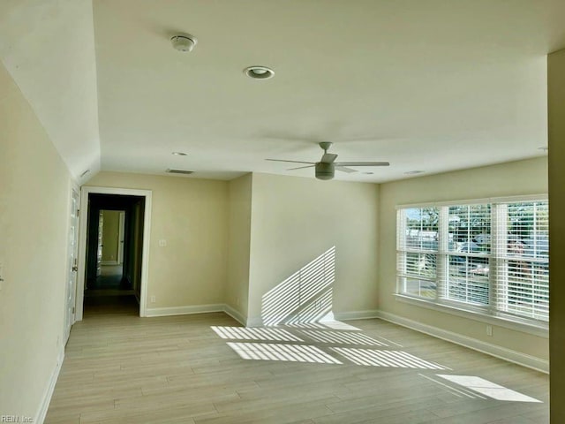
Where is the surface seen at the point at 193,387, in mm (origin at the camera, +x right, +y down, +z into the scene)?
(-871, 1720, 3768)

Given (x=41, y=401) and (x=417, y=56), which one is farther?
(x=41, y=401)

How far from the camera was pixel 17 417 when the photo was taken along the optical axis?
215 cm

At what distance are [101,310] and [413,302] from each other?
551cm

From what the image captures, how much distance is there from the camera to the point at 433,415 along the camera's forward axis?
3303mm

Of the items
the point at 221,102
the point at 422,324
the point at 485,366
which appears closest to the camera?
the point at 221,102

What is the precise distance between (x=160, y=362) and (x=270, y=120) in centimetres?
306

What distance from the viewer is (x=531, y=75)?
7.53 ft

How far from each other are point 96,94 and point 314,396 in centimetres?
317

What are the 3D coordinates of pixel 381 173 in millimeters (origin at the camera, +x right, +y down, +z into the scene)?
(1563, -605, 6043)

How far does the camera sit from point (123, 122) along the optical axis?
3412 mm

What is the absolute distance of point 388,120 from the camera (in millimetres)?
3244

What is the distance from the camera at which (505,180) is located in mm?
4934

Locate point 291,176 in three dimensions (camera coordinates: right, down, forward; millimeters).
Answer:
(157, -606, 6508)

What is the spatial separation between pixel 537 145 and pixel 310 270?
3.82 metres

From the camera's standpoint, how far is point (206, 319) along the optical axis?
257 inches

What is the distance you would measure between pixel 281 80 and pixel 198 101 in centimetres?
74

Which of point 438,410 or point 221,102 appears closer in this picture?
point 221,102

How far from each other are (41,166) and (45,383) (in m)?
1.90

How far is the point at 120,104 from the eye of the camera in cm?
292

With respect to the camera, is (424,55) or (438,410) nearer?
(424,55)

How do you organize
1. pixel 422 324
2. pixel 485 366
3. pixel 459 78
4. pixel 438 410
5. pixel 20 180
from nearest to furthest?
pixel 20 180 < pixel 459 78 < pixel 438 410 < pixel 485 366 < pixel 422 324

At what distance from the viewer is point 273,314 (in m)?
6.33
